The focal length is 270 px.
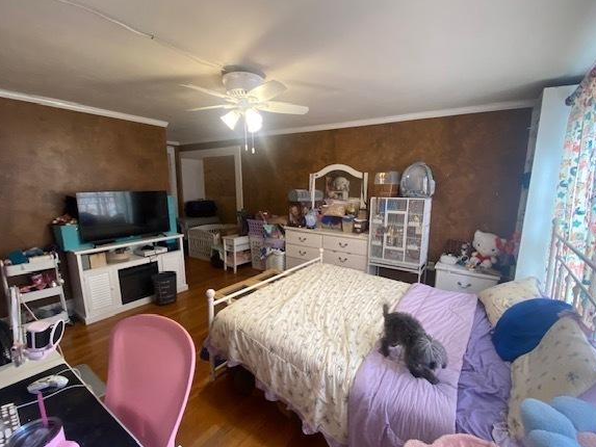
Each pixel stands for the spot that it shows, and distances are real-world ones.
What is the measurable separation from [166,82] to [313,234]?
229 cm

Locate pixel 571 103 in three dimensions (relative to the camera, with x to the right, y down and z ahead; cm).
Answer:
(202, -88, 195)

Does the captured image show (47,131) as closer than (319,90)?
No

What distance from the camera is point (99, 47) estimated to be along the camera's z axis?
1.65 m

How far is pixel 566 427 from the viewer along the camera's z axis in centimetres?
54

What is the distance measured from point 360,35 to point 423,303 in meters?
1.77

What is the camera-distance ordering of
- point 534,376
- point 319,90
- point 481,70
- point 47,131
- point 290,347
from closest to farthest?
point 534,376
point 290,347
point 481,70
point 319,90
point 47,131

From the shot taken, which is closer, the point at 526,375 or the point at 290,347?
the point at 526,375

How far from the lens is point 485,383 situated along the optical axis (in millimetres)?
1264

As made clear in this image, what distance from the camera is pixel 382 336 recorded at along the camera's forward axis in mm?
1592

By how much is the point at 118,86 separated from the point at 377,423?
2.95m

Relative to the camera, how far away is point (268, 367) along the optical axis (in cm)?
162

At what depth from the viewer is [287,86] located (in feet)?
7.32

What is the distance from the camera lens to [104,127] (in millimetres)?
3216

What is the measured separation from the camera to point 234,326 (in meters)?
1.80

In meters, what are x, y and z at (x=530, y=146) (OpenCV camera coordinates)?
(2.12, -0.70, 2.41)

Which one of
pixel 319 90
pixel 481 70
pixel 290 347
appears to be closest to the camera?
pixel 290 347

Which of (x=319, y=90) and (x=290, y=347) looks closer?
(x=290, y=347)

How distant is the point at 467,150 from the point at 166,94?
300cm

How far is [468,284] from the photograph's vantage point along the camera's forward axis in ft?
8.96

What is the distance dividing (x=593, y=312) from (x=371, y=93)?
6.78ft

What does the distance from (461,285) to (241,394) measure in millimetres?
2341

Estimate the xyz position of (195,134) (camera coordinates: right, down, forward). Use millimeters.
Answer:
(-1701, -1478, 4697)
